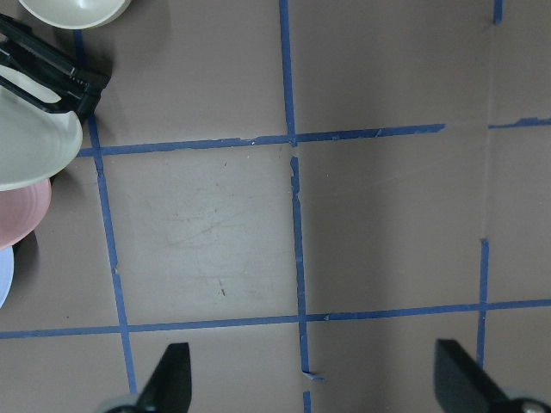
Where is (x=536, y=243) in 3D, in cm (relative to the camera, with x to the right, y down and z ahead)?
(33.3, 4.5, 51.2)

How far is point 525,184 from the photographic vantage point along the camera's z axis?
496mm

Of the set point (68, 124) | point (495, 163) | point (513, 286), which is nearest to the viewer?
point (68, 124)

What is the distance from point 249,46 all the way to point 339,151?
0.162m

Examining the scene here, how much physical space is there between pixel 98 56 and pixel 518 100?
1.631ft

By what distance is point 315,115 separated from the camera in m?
0.479

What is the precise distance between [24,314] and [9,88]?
30.2 cm

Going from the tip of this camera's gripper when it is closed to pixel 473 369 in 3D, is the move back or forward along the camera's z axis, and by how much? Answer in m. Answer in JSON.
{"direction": "back", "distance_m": 0.038}

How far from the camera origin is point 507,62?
46.4 centimetres

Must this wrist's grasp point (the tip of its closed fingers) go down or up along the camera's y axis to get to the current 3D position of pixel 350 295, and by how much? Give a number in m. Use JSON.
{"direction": "down", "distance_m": 0.059}

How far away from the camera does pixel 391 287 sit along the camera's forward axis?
0.527 meters

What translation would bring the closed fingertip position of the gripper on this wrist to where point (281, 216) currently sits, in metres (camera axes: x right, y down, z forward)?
(-0.008, -0.047, 0.346)

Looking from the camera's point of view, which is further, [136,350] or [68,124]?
[136,350]

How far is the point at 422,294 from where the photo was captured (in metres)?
0.528

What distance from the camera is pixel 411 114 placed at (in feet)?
1.570

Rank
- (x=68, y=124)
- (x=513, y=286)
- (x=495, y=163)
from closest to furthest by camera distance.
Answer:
(x=68, y=124) → (x=495, y=163) → (x=513, y=286)

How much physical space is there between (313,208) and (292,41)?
20.0 cm

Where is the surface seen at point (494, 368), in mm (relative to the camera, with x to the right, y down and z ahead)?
(300, 223, 552)

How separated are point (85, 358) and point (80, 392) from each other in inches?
2.20

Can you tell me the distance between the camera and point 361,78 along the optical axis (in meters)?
0.470

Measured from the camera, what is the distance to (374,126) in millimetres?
482

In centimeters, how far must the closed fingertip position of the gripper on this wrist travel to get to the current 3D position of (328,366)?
42.7

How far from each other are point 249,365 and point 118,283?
0.684 feet

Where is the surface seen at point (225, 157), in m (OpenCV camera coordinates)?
(-0.064, -0.062, 0.490)

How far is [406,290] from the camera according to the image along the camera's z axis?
0.527m

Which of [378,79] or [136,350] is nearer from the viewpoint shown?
[378,79]
